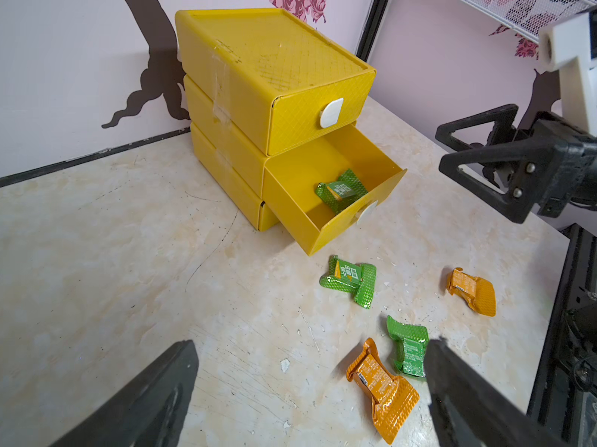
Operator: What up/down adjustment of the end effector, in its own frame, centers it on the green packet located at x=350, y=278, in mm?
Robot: 165 millimetres down
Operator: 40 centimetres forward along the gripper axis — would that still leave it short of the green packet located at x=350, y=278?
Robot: No
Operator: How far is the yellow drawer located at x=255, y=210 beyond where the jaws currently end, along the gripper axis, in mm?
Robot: 272 millimetres
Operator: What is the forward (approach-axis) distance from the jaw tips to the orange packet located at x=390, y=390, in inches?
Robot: 4.7 inches
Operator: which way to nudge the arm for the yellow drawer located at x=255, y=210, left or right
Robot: Left
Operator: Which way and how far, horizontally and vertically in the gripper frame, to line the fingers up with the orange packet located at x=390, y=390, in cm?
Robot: 10.4 centimetres to the right and 22.9 centimetres down
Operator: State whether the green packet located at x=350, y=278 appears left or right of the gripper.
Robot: Right
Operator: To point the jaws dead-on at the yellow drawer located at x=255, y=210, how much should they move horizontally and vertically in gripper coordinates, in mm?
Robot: 72 millimetres to the left and 75 millimetres down
